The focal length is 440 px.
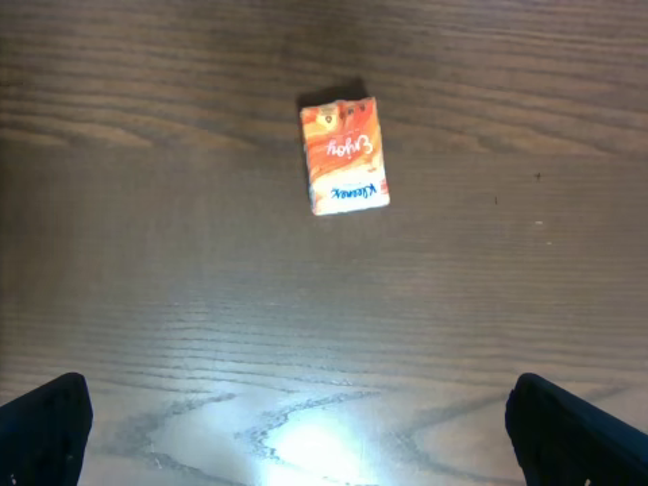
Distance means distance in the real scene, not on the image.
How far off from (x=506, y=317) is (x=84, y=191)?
1.077 ft

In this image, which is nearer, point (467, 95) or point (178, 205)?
point (178, 205)

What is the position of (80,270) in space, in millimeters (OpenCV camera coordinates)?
(-177, 20, 307)

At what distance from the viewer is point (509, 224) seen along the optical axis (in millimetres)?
341

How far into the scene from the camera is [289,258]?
32.3cm

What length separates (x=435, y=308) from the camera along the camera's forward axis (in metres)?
0.336

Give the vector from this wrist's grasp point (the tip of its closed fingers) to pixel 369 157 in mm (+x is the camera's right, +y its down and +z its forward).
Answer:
(36, -90, 196)

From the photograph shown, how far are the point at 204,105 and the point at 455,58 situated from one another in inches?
7.49

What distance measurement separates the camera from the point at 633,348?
35.3 centimetres

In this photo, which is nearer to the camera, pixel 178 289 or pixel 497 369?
pixel 178 289

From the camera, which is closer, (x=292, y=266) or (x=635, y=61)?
(x=292, y=266)

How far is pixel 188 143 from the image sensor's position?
12.34 inches

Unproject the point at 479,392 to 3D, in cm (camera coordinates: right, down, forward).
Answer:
(11.8, 11.4, 34.1)

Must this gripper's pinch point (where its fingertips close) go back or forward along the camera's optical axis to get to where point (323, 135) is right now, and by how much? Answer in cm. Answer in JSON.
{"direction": "forward", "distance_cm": 20.1}

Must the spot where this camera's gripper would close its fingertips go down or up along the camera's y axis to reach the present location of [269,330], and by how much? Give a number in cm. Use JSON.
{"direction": "down", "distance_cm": 3.1}

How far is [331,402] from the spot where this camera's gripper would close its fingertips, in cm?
25.0

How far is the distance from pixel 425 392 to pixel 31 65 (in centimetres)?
37.6

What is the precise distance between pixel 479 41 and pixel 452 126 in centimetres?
6.8

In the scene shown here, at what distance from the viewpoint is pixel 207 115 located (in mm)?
314

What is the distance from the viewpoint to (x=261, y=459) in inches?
12.77

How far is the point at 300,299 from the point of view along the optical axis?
32.5cm

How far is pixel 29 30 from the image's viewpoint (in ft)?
0.983

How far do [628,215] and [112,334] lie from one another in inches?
15.81

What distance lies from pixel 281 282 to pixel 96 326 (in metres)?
0.139

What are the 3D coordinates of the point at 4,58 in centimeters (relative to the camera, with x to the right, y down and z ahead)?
(-22.9, -13.2, 29.8)
